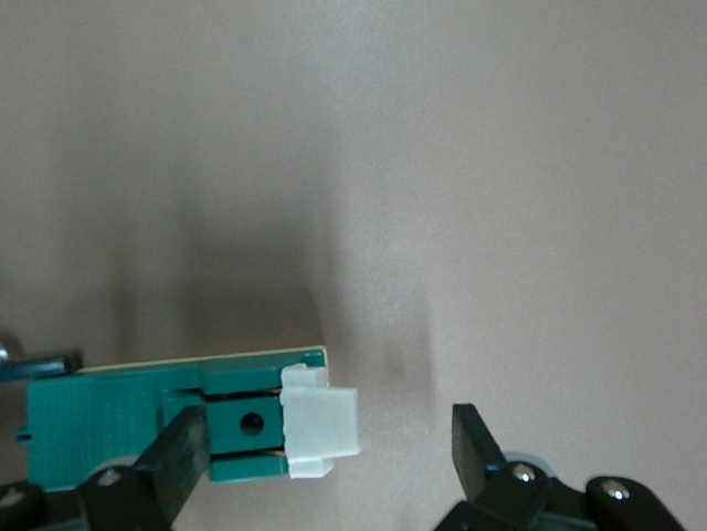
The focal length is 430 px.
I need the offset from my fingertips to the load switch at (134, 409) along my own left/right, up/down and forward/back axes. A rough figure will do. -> left 78 millimetres; up 2 millimetres; forward 6 millimetres
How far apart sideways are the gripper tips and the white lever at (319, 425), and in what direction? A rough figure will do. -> left 2 millimetres
